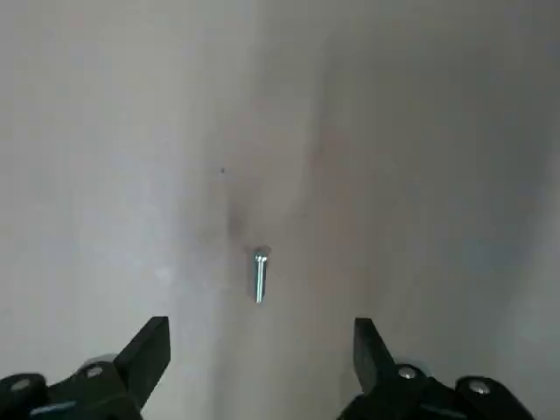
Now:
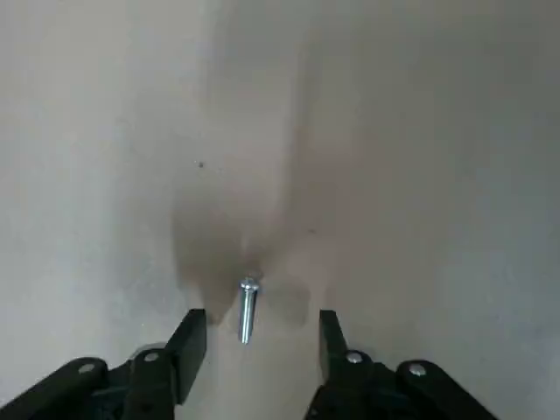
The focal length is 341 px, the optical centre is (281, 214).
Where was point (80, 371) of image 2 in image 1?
on the gripper
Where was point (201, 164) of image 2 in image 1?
[222, 170]
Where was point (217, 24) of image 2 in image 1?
[231, 68]
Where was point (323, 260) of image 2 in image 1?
[315, 237]
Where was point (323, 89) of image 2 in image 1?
[309, 111]
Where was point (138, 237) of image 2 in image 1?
[177, 225]
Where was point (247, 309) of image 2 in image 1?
[260, 274]
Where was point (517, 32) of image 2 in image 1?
[445, 65]
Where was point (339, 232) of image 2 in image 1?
[326, 215]
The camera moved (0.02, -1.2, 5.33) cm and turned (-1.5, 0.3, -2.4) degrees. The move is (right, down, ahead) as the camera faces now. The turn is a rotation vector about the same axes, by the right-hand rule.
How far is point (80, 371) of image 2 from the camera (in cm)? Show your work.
Match in image 1: it moves with the camera, so can't triangulate
Estimated depth ≈ 9.8 cm
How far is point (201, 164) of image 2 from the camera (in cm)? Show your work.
Match in image 1: (222, 170)
Lens distortion: small
With the camera's turn undone = (222, 170) rotated by (1.5, -0.3, 2.4) degrees = (222, 158)
Shift in x = 222 - 201 = 21 px
Pixels from centre = 222 - 281 = -59 px
Depth = (focal length × move right - pixels from centre × move ahead) / shift = (341 × 0.02 - (-59) × 5.33) / 21 = (6.82 - (-314.47)) / 21 = 321.29 / 21 = 15.3 cm
